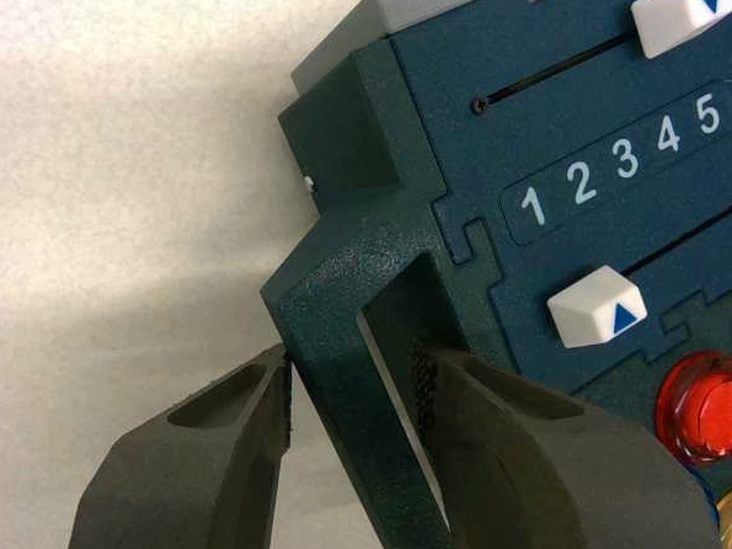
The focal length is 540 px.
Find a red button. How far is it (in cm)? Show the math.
Pixel: (708, 410)
Endpoints: (707, 351), (707, 462)
Size in pixels = 462 - 351 = 111 px
Real size ≈ 3.0 cm
Distance from the camera = focal length × real size / size in pixels = 540 × 3.0 / 111 = 14.6 cm
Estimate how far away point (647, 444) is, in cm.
7.5
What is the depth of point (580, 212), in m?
0.128
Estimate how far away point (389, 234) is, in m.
0.116
